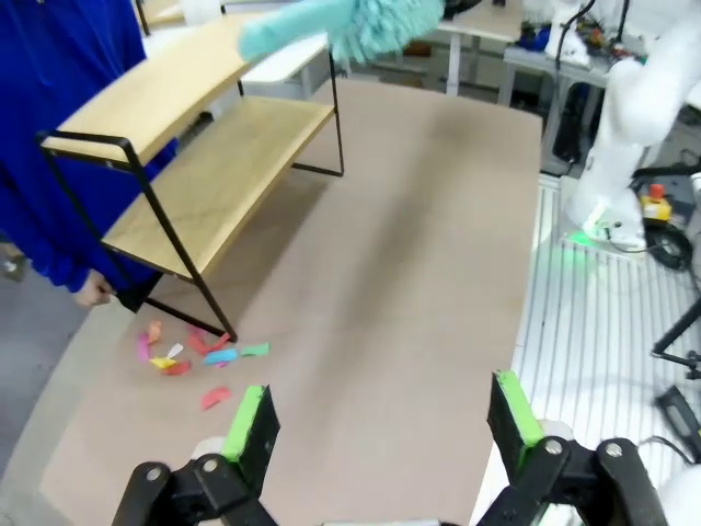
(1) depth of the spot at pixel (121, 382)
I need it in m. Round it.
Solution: 0.54
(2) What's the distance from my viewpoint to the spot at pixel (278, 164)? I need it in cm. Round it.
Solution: 57
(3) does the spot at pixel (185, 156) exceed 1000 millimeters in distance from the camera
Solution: no
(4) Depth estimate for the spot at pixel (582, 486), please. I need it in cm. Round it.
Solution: 8
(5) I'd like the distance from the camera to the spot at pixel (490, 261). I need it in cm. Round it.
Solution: 65
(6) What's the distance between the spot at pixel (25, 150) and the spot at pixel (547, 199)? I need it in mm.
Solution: 1172
